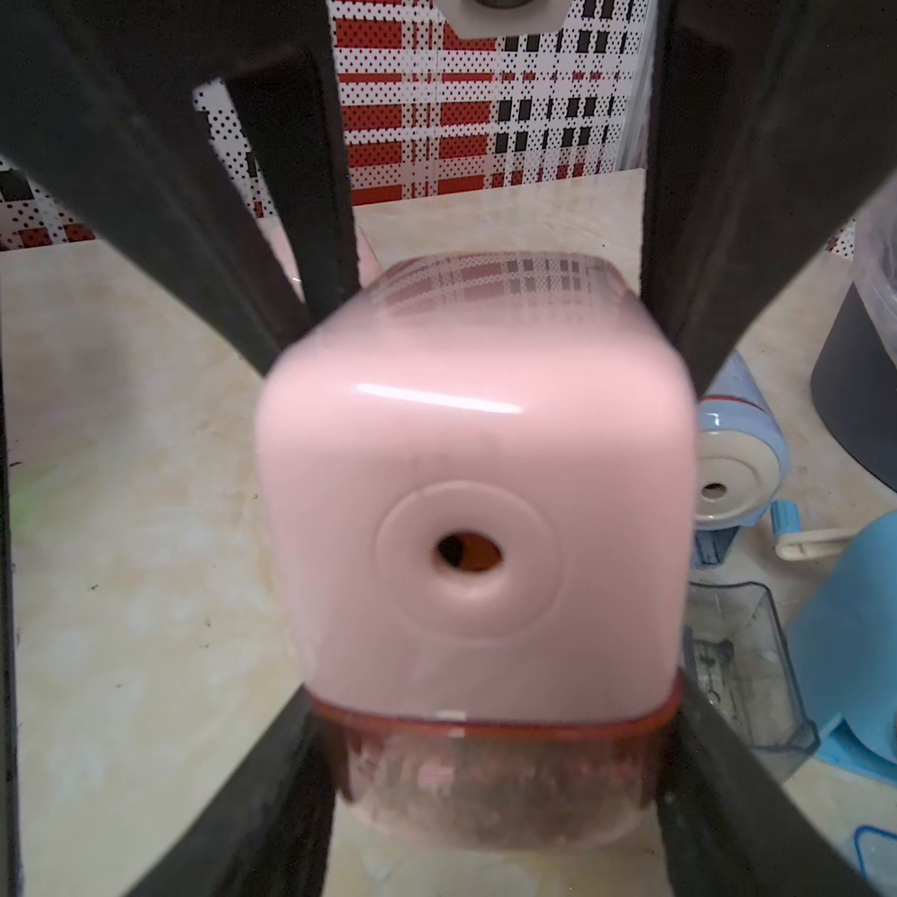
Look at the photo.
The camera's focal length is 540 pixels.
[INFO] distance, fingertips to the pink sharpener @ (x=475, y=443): 0.06 meters
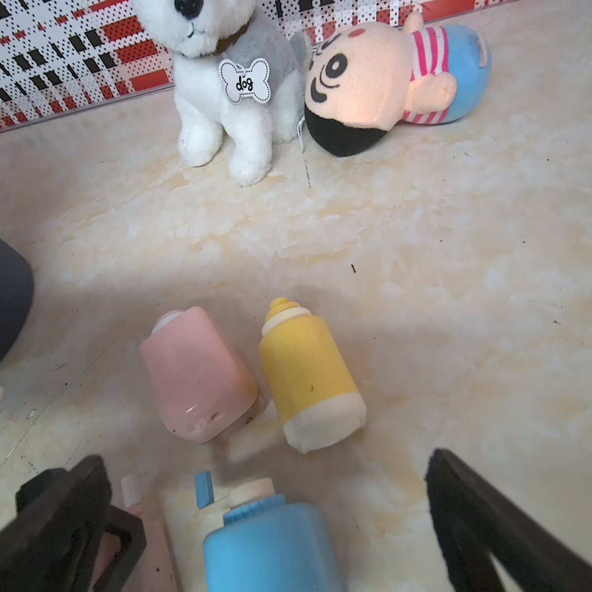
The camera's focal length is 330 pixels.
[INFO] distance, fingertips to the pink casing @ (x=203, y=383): 0.12 meters
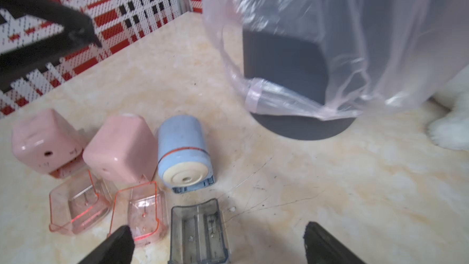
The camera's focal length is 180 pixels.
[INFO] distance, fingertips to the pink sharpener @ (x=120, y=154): 0.15 meters
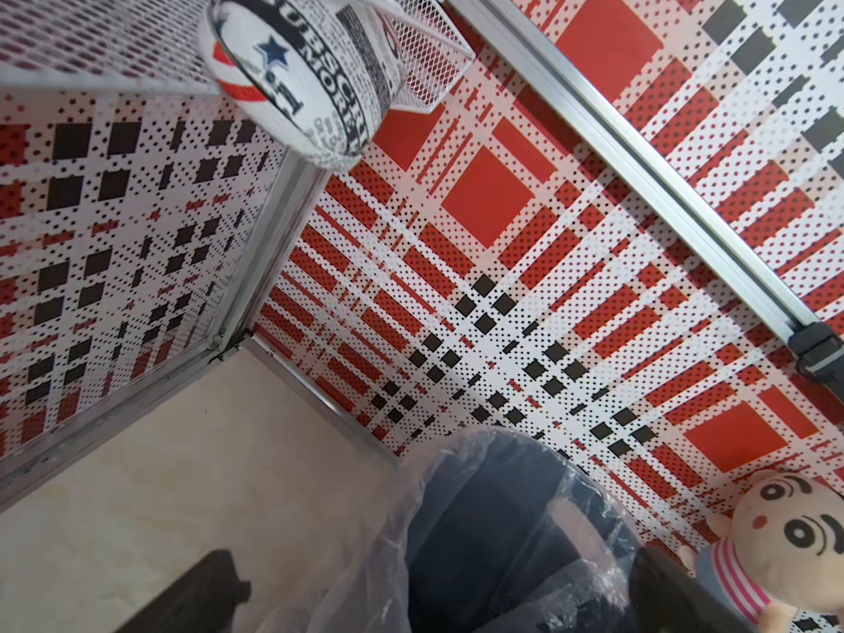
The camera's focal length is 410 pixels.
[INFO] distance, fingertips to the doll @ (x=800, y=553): 0.45 meters
